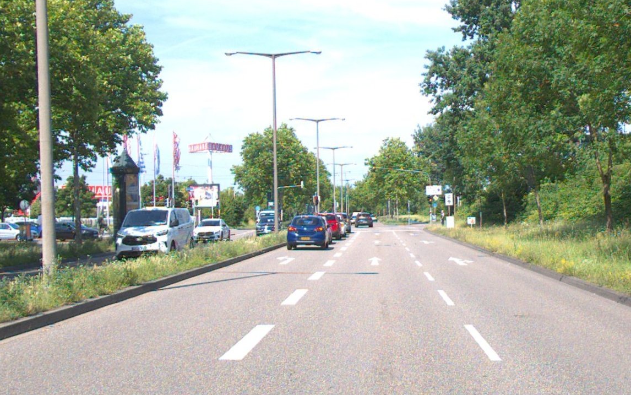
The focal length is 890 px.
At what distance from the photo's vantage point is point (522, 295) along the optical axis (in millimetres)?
17061

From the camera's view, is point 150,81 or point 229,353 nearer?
point 229,353

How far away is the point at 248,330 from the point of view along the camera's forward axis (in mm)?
12270

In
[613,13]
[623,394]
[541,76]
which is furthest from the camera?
[541,76]

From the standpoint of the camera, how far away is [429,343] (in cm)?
1090

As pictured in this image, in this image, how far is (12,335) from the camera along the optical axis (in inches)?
458

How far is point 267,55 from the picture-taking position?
49.8 metres

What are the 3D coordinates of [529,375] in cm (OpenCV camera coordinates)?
(209, 166, 852)

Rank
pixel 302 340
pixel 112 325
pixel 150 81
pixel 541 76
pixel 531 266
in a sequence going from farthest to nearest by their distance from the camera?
1. pixel 150 81
2. pixel 541 76
3. pixel 531 266
4. pixel 112 325
5. pixel 302 340

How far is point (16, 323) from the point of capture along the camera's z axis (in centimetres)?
1182

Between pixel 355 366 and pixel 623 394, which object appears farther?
pixel 355 366

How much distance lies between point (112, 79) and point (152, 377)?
116 ft

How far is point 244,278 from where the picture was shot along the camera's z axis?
2214 centimetres

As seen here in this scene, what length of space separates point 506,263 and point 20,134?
1909 cm

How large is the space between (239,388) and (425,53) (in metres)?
62.8

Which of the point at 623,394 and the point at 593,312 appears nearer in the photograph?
the point at 623,394

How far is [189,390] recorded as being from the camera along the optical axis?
8.06m

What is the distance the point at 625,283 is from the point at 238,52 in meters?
35.6

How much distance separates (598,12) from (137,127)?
29.7 metres

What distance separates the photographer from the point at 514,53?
31.8 metres

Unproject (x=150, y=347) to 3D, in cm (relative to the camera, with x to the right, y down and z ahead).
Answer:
(-193, 168, 1062)

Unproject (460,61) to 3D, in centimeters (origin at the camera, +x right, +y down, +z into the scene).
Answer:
(1144, -1020, 6982)

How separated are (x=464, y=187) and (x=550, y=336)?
197 ft
